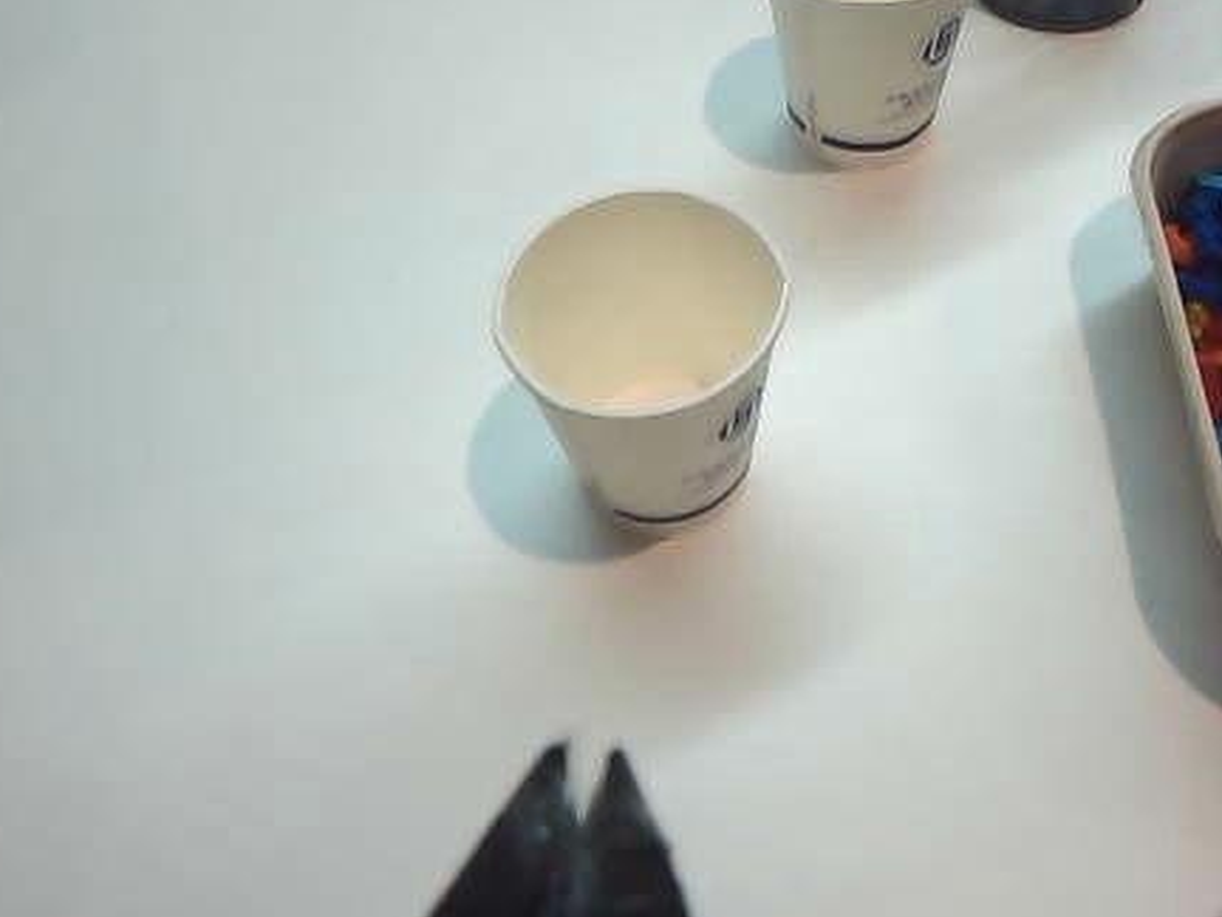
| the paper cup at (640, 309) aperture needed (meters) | 0.070 |
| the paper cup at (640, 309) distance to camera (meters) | 0.374 |
